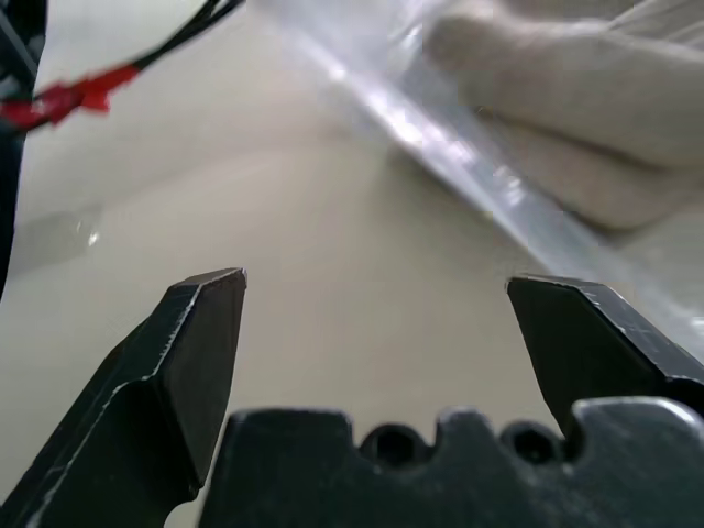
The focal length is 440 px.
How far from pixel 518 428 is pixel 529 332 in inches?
1.62

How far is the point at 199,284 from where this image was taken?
0.08 m

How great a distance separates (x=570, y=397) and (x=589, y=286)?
0.065 ft

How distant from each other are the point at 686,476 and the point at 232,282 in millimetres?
81

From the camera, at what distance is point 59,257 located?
0.24 meters

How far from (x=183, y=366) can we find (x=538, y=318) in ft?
0.22

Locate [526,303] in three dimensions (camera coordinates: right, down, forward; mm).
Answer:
(39, 9, 93)

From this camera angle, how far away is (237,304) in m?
0.10

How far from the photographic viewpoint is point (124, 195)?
0.27 m

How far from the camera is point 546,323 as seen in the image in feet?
0.28

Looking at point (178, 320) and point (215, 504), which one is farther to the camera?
point (178, 320)

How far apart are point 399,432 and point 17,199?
0.983 ft

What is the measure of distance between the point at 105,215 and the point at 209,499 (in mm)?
252

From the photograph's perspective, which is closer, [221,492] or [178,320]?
[221,492]

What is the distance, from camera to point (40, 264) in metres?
0.23

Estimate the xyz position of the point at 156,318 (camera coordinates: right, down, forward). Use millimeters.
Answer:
(-30, 9, 69)

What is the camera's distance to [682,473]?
0.05 meters

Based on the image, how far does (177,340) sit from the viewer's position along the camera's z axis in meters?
0.06

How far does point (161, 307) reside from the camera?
0.07 metres

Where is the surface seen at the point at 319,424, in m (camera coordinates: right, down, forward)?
(-0.003, 0.021, 0.055)
